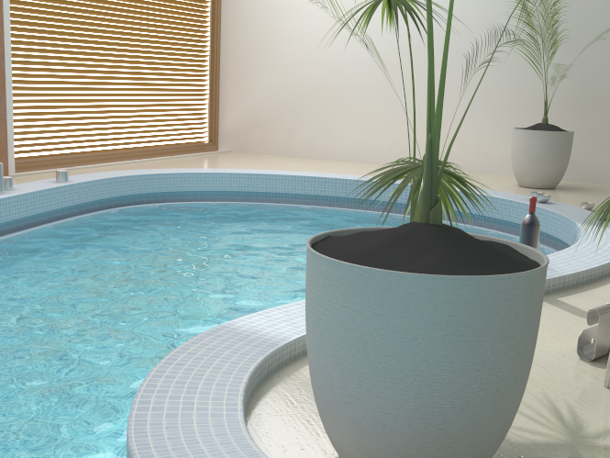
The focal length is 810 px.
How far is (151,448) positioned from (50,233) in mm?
4945

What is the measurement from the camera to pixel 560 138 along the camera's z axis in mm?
8987

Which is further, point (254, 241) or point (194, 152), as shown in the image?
point (194, 152)

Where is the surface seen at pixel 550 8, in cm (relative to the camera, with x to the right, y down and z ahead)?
(273, -244, 929)

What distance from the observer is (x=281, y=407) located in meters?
2.74

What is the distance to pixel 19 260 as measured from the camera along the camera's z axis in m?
5.80

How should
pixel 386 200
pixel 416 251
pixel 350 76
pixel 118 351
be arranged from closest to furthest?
pixel 416 251, pixel 118 351, pixel 386 200, pixel 350 76

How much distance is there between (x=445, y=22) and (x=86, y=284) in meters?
6.84

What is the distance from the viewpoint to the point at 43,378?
11.7 ft

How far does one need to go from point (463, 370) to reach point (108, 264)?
4.18 m

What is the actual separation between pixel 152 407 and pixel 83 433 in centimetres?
71

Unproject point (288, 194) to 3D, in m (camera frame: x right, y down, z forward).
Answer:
(-0.19, -0.38, 9.03)

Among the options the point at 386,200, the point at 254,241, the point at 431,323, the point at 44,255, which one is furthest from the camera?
the point at 386,200

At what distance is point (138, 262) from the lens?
589 centimetres

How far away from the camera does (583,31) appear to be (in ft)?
32.2

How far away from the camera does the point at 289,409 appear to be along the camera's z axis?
2.73 m

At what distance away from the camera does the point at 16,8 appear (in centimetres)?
874

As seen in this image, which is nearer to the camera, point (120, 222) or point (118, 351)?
point (118, 351)

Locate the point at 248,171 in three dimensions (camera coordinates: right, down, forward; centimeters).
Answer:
(-63, -64, 904)

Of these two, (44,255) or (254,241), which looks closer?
(44,255)

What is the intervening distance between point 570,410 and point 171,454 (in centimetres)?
145

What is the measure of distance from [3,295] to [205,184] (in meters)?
4.11

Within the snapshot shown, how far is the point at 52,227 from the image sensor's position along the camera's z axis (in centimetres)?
710
